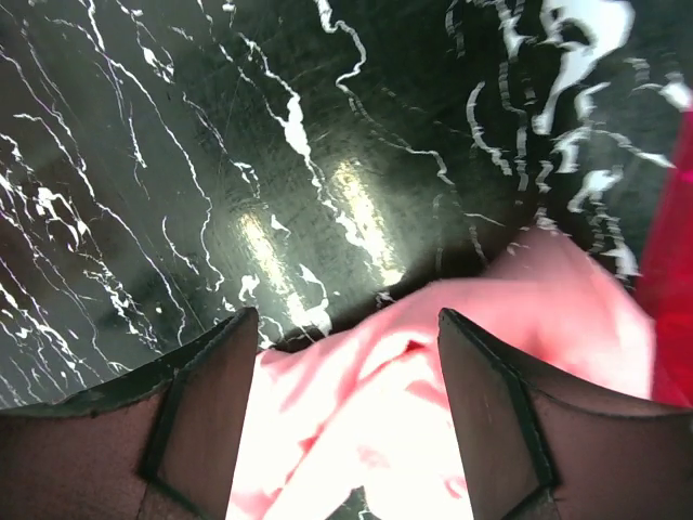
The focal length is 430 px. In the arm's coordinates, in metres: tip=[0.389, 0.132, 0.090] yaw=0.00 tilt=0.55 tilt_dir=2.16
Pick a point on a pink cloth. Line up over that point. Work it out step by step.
Pink cloth: at (350, 412)
Spot straight below the gripper: (396, 243)
Gap right in the image ~ -0.013 m
Gap up in the image ~ -0.083 m
Image right, in the arm's axes = (cos(yaw), sin(yaw)) = (cos(0.00), sin(0.00)) = (1.000, 0.000)
Image up, in the arm's axes = (-sin(yaw), cos(yaw)) = (0.000, 1.000)
Move = gap right * image right + gap up * image up = -0.013 * (1.000, 0.000) + (-0.083) * (0.000, 1.000) = (-0.013, -0.083) m
Goal = tip + move = (0.389, 0.132) + (-0.013, -0.083) = (0.376, 0.049) m
Distance to move = sqrt((-0.013)**2 + (-0.083)**2) = 0.084 m
Already lined up (within 0.02 m)? 0.084 >= 0.02, so no
